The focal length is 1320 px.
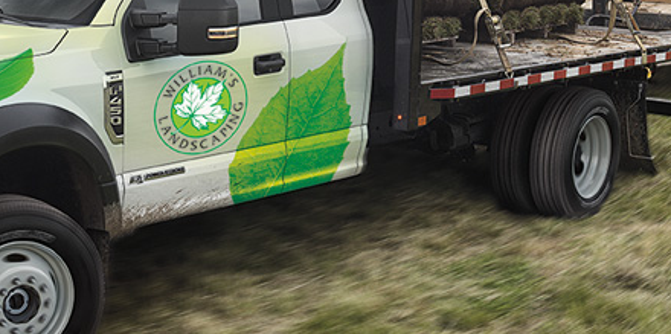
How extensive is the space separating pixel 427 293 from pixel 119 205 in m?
1.79

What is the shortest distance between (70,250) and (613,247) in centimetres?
349

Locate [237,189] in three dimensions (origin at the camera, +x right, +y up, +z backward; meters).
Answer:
(-0.46, -0.11, -6.12)

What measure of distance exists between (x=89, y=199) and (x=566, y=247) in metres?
3.12

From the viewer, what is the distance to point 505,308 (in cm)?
646

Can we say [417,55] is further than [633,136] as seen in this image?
No

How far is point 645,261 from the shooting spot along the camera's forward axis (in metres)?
7.35

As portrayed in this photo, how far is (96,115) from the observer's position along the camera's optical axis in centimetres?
541

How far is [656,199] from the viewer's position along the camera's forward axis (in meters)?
8.75

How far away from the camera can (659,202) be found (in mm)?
8675

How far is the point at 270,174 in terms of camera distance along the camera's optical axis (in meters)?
6.27

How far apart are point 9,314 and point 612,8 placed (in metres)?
5.46

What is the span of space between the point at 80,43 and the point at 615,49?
166 inches

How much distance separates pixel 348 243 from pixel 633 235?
5.54 ft

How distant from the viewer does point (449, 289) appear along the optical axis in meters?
6.73

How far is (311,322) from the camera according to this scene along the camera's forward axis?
20.2ft

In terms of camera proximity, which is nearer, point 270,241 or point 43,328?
point 43,328

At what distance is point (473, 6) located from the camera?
318 inches

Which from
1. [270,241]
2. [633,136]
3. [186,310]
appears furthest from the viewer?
[633,136]

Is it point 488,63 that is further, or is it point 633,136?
point 633,136

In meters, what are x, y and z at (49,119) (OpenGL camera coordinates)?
(-1.13, 0.19, -5.16)

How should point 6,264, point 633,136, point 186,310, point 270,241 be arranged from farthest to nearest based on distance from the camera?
point 633,136, point 270,241, point 186,310, point 6,264

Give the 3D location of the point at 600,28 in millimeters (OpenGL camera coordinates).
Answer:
(1815, 963, -9306)
